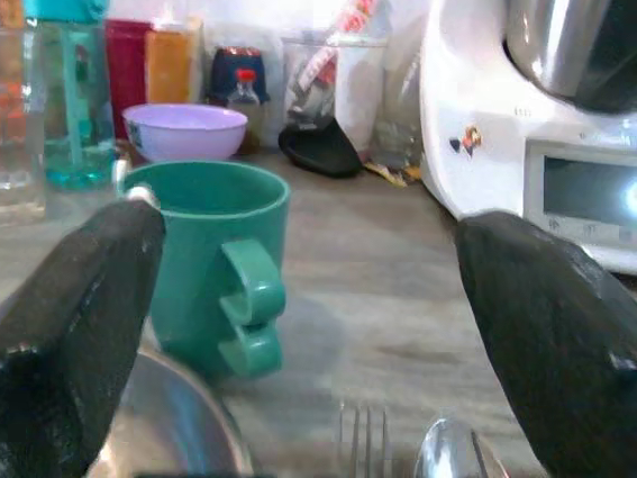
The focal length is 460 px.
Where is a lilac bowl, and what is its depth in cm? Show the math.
Pixel: (166, 132)
Endpoints: (128, 132), (244, 132)
Size in the image = 244 - 128 = 116 px
Real size ≈ 12.3 cm
Distance = focal length * real size / size in the image = 460 * 12.3 / 116 = 48.8 cm
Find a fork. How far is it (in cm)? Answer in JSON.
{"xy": [348, 411], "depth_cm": 20.8}
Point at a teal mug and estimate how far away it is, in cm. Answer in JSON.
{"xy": [218, 297], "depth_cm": 19.1}
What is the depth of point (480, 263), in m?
0.09
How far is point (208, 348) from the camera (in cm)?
20.3
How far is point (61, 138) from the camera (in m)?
0.41
